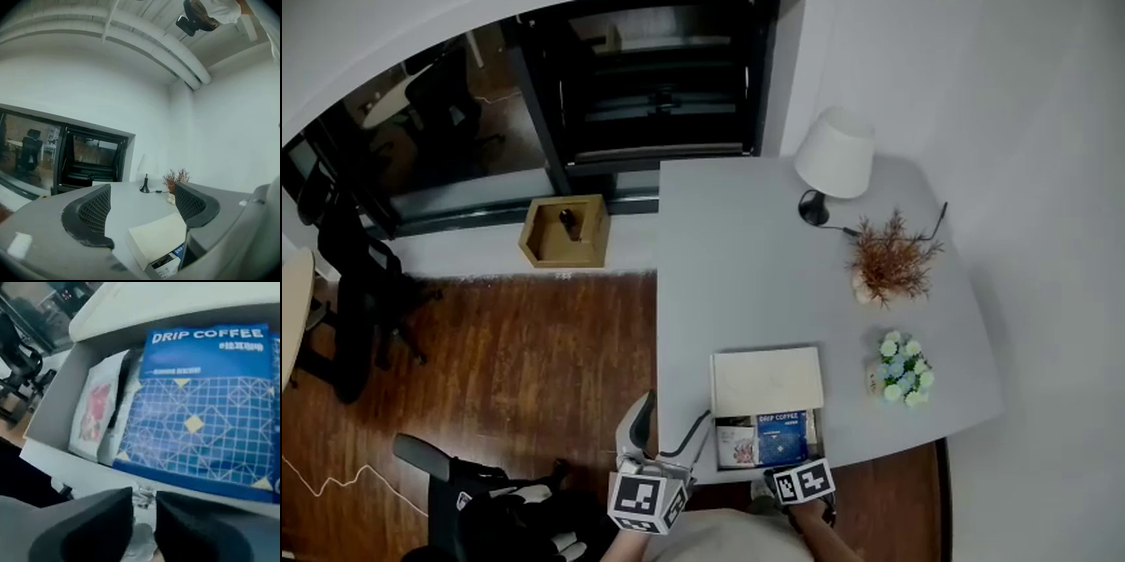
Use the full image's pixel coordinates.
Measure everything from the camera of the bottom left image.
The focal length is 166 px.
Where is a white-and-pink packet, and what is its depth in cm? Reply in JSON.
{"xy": [97, 415], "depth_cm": 15.5}
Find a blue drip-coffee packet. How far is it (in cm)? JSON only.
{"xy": [210, 409], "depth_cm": 10.1}
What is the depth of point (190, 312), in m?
0.117
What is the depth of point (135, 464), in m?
0.111
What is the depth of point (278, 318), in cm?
9.6
